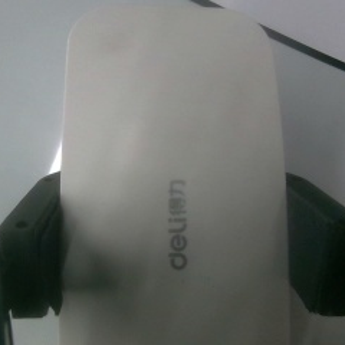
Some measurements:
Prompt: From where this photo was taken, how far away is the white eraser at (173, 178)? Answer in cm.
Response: About 8 cm.

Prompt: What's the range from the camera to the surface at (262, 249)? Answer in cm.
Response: About 9 cm.

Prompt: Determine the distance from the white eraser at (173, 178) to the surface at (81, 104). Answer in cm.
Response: About 3 cm.

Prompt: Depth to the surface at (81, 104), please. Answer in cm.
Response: About 9 cm.

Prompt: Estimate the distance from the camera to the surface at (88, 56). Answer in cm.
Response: About 9 cm.

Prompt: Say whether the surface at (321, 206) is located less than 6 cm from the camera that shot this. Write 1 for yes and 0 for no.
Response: 0

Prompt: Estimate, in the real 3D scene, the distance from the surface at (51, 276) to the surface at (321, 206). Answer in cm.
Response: About 7 cm.

